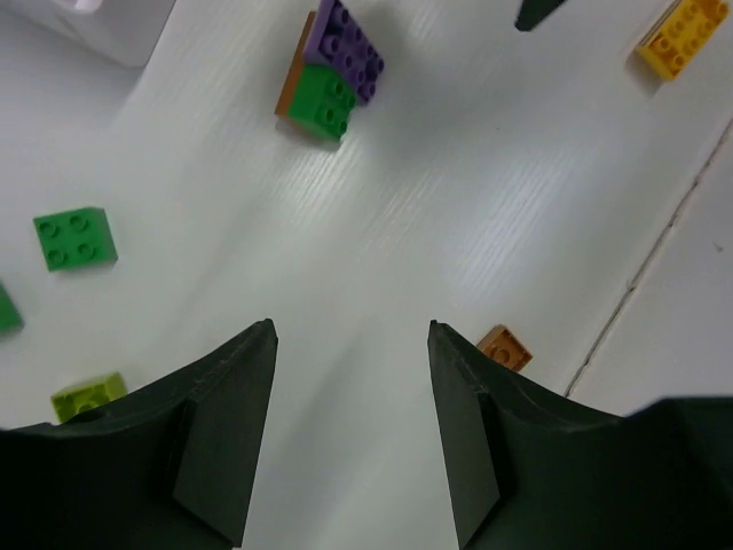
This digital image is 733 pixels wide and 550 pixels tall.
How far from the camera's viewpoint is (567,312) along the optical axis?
0.32 meters

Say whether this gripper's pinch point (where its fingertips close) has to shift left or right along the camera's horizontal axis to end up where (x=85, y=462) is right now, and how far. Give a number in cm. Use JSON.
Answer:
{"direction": "left", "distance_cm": 2.6}

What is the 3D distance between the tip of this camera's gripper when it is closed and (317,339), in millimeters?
153

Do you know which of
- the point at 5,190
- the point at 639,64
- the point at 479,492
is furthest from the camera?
the point at 639,64

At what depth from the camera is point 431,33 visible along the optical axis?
0.29m

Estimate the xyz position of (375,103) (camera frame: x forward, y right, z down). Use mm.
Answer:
(292, 3, -112)

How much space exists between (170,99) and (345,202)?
12.4 centimetres

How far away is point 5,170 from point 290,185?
6.51 inches

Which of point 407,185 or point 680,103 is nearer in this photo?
point 407,185

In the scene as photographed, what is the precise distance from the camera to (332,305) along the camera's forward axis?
0.975 ft

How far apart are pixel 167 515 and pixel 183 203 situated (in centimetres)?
23.7

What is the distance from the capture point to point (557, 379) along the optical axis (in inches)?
12.87

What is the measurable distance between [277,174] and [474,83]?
14.6 centimetres

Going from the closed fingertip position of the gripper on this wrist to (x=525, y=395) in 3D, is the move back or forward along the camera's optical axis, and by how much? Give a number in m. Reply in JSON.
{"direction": "back", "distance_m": 0.065}

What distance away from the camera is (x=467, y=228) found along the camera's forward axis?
1.009 feet

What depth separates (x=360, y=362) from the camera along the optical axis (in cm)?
30.3

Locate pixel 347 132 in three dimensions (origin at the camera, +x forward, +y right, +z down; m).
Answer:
(0.290, -0.015, -0.092)

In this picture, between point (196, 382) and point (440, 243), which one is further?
point (440, 243)

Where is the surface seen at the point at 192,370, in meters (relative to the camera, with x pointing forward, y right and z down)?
(0.100, -0.040, 0.021)

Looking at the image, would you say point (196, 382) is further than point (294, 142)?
No

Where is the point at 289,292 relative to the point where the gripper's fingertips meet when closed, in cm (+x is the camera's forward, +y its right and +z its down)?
(14.3, -4.6, -0.7)

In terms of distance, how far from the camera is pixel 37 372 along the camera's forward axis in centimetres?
27.2

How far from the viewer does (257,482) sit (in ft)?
0.98

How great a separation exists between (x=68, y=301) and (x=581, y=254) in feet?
1.12

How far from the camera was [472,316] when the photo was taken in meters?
0.31

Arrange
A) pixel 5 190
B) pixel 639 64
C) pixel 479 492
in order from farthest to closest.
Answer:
pixel 639 64, pixel 5 190, pixel 479 492

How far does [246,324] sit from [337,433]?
0.10m
